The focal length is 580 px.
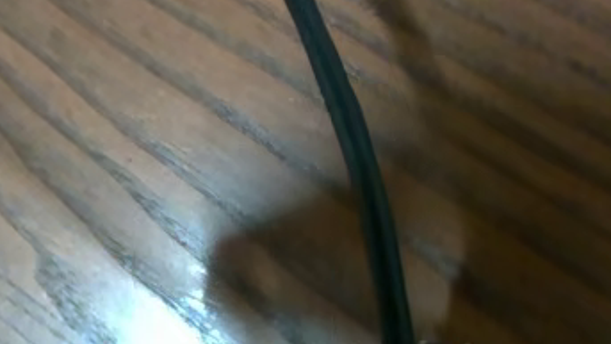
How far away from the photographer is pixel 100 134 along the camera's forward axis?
0.123 metres

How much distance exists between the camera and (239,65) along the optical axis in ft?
0.377

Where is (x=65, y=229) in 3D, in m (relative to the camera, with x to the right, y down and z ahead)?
(-0.056, 0.013, 0.127)

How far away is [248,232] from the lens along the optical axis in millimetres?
117

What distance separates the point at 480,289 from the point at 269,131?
0.048 metres

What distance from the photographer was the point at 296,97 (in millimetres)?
113

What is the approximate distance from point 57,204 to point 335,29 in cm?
7.3

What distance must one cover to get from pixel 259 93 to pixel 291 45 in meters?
0.011

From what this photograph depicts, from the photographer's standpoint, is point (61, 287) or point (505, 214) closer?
point (505, 214)

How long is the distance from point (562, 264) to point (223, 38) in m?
0.074

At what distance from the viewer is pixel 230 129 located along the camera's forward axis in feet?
0.382

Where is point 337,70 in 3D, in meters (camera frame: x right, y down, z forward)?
(0.005, -0.019, 0.111)

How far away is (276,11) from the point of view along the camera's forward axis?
0.113 meters

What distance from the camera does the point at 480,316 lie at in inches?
4.26

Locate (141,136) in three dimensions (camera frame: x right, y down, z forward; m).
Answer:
(-0.035, -0.008, 0.121)

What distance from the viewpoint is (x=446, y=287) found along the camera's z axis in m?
0.109

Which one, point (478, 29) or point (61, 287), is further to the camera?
point (61, 287)

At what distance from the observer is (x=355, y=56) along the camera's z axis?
0.110 m

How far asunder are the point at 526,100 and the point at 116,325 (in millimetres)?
94

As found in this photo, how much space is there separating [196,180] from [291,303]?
0.032 m
